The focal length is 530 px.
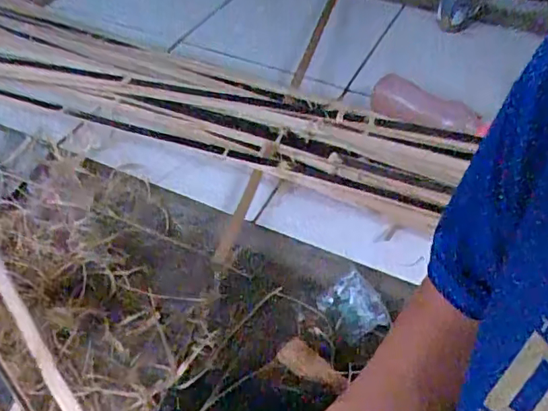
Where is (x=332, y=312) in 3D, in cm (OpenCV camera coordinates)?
(8.4, 15.4, 76.2)

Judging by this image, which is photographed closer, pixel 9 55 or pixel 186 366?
pixel 186 366

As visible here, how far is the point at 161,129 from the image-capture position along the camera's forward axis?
96.1 centimetres

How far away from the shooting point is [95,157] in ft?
2.98

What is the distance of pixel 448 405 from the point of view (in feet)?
1.20

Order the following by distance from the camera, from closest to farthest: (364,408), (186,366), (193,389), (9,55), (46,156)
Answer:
(364,408) → (193,389) → (186,366) → (46,156) → (9,55)

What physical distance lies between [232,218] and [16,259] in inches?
12.27

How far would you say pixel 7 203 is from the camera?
0.85 metres

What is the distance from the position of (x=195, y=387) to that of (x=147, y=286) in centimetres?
21.5

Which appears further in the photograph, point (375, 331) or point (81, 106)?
point (81, 106)

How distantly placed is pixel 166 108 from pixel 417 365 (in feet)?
2.23

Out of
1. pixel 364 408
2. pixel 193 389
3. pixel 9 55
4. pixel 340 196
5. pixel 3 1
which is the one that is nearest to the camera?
pixel 364 408

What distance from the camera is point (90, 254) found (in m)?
0.79

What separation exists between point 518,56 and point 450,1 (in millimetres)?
271

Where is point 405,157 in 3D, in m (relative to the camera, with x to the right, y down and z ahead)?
(0.201, -0.074, 0.812)

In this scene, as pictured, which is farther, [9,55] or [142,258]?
[9,55]

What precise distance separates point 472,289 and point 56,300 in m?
0.55

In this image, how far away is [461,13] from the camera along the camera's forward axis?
122.5 centimetres

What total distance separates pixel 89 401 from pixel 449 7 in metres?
1.06

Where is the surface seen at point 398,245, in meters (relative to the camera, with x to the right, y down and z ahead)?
(0.183, 0.059, 0.781)

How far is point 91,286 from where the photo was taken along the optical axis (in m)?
0.76

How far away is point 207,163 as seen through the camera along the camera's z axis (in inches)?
34.38

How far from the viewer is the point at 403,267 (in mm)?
766
